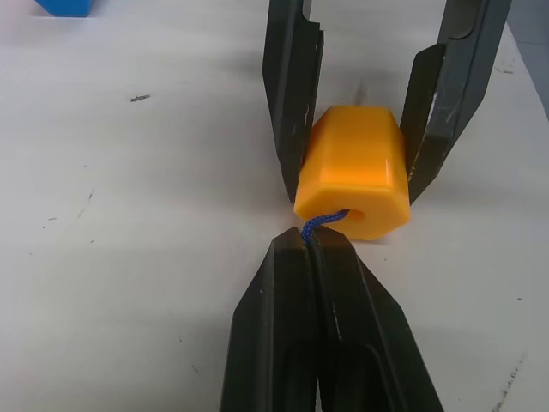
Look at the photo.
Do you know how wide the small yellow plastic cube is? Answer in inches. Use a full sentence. The small yellow plastic cube measures 1.2 inches across.
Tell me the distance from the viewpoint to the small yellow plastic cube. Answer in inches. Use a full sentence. Looking through the camera, the small yellow plastic cube is about 3.4 inches away.
